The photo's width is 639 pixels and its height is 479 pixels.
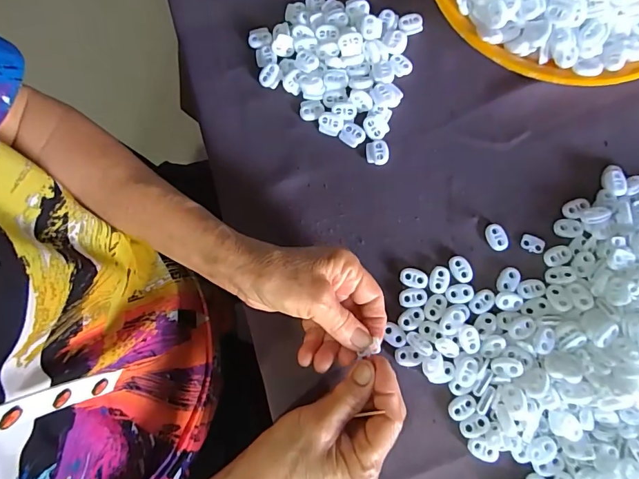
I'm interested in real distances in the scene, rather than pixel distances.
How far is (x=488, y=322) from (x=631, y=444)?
12.3 cm

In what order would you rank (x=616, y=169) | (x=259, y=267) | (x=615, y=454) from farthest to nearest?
(x=616, y=169) > (x=615, y=454) > (x=259, y=267)

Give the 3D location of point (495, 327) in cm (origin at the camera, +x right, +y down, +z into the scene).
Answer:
(14.0, 6.9, 33.6)

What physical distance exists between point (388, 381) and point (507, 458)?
0.407ft

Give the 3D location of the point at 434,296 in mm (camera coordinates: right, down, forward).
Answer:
(93, 45, 343)

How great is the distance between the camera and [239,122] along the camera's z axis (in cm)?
37.5

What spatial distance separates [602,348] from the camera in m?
0.316

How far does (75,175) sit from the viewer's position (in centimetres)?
29.5

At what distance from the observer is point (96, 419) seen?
0.268 metres

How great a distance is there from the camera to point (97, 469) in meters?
0.288

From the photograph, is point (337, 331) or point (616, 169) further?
point (616, 169)

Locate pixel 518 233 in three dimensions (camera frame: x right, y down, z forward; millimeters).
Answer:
(167, -6, 351)

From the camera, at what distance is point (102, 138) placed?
0.312m

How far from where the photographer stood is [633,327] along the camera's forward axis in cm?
31.1

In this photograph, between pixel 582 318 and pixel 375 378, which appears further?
pixel 582 318

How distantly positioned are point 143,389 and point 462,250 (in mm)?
268

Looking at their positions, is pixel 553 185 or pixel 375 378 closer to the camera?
pixel 375 378

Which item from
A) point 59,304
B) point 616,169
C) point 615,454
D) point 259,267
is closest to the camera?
point 59,304

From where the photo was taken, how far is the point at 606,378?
311 mm

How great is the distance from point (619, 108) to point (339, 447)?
36.8cm

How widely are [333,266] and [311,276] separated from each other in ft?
0.068

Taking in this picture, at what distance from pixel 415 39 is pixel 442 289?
23.1cm

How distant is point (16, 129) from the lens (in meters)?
0.287
